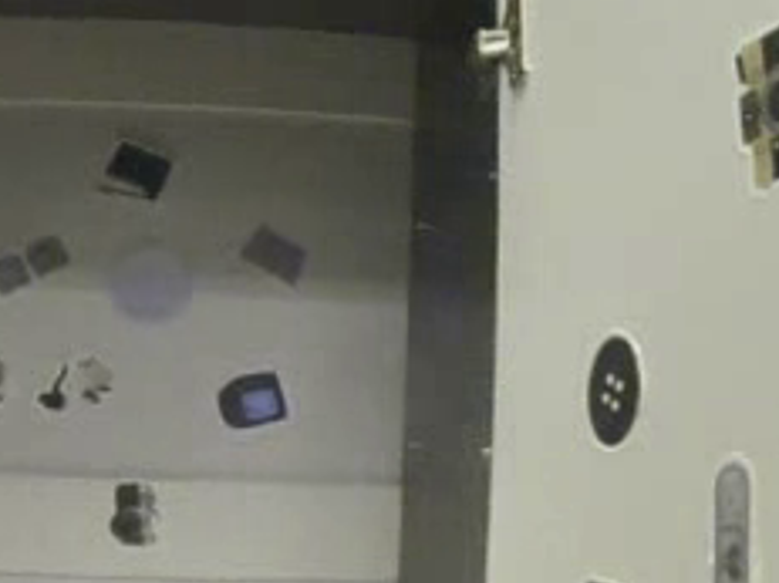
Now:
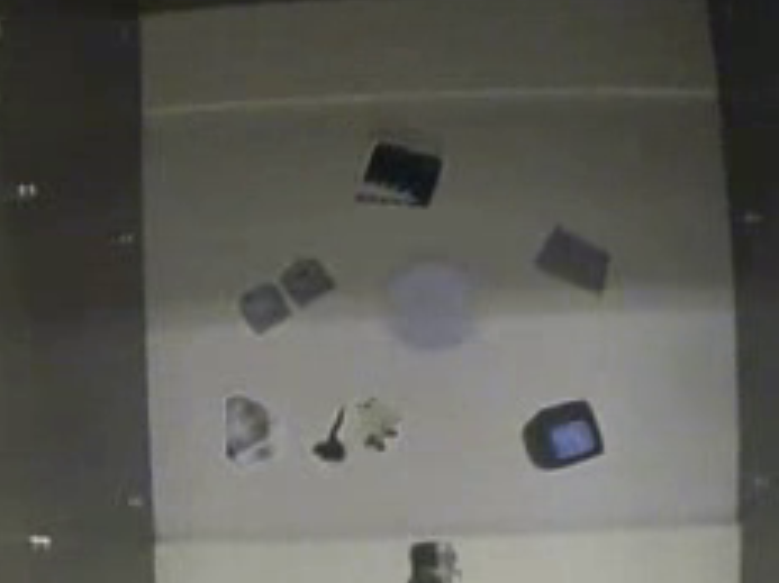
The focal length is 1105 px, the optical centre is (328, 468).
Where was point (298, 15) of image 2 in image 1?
[71, 31]
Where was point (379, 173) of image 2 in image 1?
[119, 168]
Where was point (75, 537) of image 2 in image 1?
out of view
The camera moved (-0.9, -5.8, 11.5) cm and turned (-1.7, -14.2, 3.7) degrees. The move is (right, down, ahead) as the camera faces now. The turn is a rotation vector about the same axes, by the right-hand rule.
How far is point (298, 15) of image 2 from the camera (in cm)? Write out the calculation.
Match in image 1: (71, 31)
Lens distortion: too large to triangulate
Depth by eye ≈ 66.4 cm
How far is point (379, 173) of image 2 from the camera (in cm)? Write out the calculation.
Match in image 1: (119, 168)
Lens distortion: too large to triangulate
Depth by eye ≈ 66.5 cm
